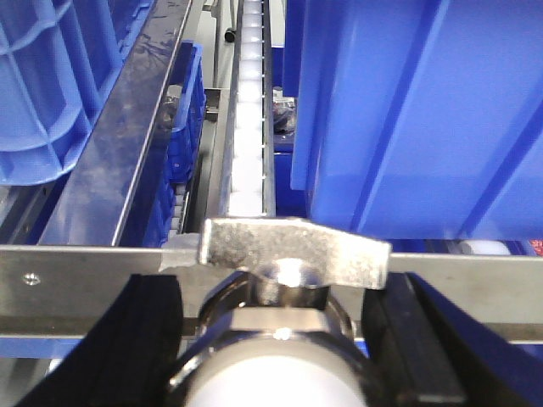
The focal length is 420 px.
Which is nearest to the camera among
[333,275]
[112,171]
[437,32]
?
[333,275]

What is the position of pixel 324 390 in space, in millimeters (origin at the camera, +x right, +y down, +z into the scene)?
(9, 35, 73)

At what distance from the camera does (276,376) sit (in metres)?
0.076

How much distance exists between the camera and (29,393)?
66mm

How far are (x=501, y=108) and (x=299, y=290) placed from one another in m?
0.162

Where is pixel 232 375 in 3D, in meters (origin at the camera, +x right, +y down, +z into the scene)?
(-0.007, 0.034, 0.076)

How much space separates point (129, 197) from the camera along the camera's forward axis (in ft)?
0.851

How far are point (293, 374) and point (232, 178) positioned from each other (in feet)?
0.720

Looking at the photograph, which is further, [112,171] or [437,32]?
[112,171]

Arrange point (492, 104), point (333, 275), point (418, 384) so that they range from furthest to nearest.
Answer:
point (492, 104) → point (333, 275) → point (418, 384)

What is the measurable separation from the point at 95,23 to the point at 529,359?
378 mm

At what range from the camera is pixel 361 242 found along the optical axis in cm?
9.9

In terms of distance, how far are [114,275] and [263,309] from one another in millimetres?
163

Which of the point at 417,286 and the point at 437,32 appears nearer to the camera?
the point at 417,286

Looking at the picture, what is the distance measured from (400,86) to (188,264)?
14.2cm

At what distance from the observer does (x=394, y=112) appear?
0.206 meters

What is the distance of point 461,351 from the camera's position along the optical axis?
0.251 feet

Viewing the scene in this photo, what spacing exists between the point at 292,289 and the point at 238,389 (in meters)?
0.026

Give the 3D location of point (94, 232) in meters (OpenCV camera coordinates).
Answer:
(-0.102, 0.025, 0.245)

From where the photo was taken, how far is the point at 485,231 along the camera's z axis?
265 millimetres

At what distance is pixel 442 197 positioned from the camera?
24.9cm

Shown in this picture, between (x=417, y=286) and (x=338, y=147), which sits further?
(x=338, y=147)

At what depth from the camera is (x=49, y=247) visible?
218mm
